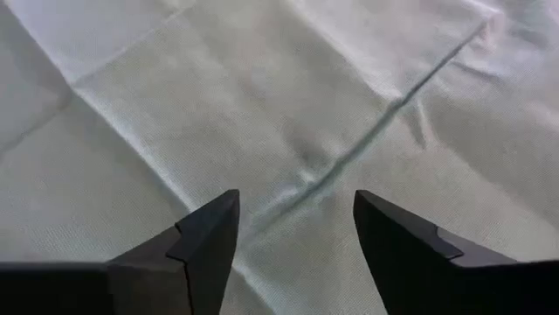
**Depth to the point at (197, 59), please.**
149 millimetres

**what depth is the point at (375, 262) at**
90 millimetres

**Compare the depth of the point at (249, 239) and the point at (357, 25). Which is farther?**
The point at (357, 25)

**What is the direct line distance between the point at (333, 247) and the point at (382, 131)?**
62 millimetres

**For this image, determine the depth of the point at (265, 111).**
142 millimetres

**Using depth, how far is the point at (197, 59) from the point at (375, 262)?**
128 millimetres

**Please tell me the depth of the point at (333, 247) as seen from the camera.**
124 millimetres

